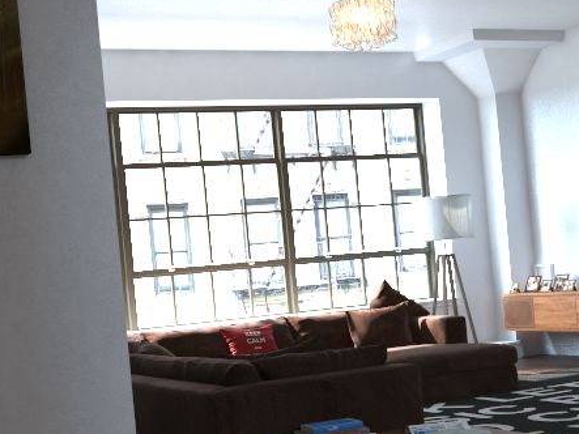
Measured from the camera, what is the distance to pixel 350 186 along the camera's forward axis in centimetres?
1110

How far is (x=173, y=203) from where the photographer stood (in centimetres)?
1031

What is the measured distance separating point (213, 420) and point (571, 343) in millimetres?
6612

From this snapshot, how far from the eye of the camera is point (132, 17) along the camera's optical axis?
8.72 metres

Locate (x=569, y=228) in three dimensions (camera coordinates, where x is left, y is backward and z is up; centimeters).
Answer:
(-260, -1070, -10)

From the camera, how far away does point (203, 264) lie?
10.3 meters

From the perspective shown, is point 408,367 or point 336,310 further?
point 336,310

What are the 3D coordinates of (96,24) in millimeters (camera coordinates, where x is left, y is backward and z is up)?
(437, -2680, 435)

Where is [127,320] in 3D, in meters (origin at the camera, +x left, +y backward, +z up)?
(1.40, -10.06, -0.90)

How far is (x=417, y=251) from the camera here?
1136 cm

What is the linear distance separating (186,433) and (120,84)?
5221 mm

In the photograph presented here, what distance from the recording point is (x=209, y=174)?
1048 cm

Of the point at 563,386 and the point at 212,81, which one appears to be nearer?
the point at 563,386

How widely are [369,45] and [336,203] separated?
3.28 metres

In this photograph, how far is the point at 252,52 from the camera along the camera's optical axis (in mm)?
10379

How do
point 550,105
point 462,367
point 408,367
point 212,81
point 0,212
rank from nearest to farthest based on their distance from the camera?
1. point 0,212
2. point 408,367
3. point 462,367
4. point 212,81
5. point 550,105

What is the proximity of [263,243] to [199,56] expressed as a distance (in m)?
1.78

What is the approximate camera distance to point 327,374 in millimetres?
5160

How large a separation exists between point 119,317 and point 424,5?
688 centimetres

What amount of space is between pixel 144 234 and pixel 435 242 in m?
2.97

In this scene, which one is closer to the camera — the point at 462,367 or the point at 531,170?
the point at 462,367

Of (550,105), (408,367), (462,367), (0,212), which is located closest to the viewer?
(0,212)

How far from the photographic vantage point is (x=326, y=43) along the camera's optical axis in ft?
33.9
